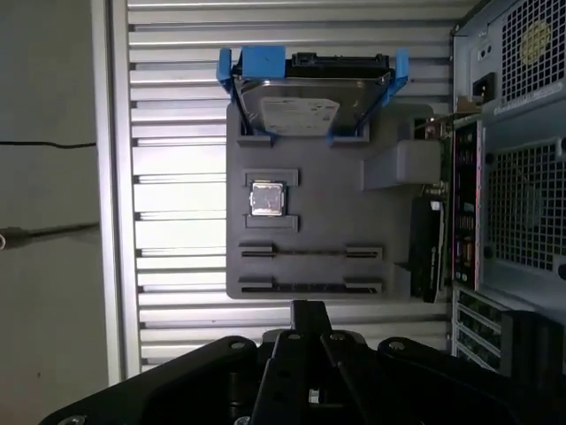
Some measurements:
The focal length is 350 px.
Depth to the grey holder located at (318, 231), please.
Looks like 36.6 cm.

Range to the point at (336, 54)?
Maybe 36.6 cm.

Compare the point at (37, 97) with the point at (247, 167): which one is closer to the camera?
The point at (247, 167), it seems.

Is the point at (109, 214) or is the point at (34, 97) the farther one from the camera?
It's the point at (34, 97).

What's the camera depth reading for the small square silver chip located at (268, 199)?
Roughly 35.3 cm from the viewpoint.

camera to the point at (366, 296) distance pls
About 36.2 cm.

